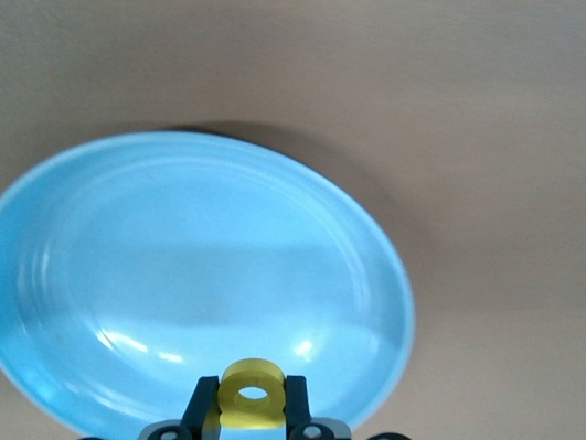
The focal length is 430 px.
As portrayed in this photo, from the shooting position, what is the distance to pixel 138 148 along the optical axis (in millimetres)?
160

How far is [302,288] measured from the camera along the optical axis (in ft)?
0.672

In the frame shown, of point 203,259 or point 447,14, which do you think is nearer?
point 447,14

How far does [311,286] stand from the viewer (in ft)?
0.670

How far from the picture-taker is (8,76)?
161 millimetres

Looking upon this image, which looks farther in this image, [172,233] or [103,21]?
[172,233]

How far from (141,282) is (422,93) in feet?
0.491

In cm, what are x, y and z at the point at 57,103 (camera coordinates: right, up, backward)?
(-9.2, 4.6, -16.6)

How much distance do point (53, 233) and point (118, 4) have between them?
0.099 metres

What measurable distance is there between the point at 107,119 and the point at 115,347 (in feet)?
0.395

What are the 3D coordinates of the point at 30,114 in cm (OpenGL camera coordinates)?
(-10.4, 4.2, -16.7)

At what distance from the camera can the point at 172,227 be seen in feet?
0.618

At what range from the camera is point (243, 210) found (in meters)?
0.184

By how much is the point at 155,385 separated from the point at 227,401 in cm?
10.6

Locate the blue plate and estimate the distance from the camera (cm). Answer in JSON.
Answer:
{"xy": [88, 269], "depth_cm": 19.7}

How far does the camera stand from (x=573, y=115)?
0.566ft

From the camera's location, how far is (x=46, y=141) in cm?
17.3

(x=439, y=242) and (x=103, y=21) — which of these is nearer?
(x=103, y=21)
